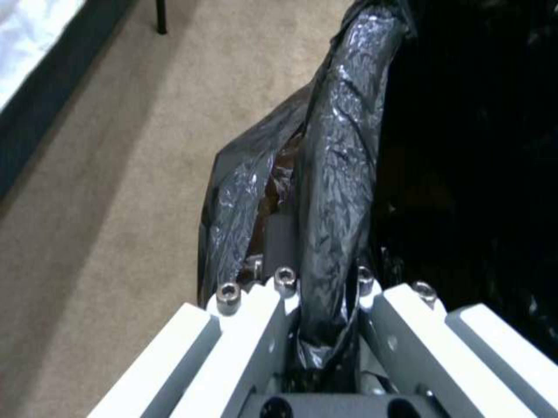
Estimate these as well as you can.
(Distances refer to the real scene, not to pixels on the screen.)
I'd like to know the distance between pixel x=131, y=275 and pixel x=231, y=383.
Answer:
About 52.3 centimeters apart.
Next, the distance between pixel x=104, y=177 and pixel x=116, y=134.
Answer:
I get 8.8 centimeters.
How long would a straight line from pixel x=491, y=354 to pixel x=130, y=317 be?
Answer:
Approximately 52.8 centimeters.
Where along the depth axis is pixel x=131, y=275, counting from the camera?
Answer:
The depth is 51.3 centimeters.
